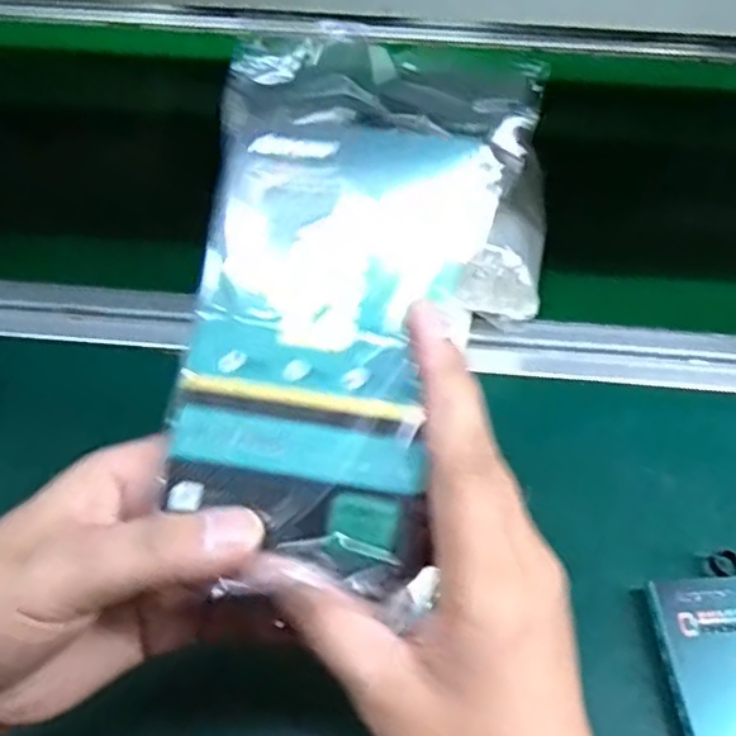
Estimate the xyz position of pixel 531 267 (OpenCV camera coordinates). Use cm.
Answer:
(8.8, -5.4, 42.0)

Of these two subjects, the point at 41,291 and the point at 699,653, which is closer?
the point at 699,653

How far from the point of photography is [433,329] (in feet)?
0.705

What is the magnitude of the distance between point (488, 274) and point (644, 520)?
14.7cm

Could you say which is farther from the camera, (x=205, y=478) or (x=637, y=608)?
(x=637, y=608)

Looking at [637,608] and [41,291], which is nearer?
[637,608]

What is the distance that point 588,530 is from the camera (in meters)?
0.375

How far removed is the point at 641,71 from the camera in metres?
0.591

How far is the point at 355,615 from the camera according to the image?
0.219 m

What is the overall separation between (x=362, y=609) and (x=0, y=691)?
0.111 meters

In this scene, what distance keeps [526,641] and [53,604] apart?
5.03 inches

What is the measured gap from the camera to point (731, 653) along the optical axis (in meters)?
0.320

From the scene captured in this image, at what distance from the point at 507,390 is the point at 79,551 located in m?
0.254

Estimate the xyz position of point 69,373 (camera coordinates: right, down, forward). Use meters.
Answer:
(-0.164, 0.003, 0.437)

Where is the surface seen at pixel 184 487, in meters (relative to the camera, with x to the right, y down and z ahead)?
(-0.054, 0.036, 0.235)

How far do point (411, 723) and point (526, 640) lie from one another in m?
0.039

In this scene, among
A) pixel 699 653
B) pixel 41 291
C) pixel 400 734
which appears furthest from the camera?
pixel 41 291

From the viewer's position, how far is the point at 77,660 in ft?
0.814

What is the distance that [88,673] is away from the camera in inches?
9.88

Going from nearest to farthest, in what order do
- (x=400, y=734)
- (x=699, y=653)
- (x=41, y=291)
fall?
(x=400, y=734) < (x=699, y=653) < (x=41, y=291)

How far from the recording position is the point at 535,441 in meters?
0.401

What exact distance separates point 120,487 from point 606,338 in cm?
30.2

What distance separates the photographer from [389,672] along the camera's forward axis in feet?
0.708
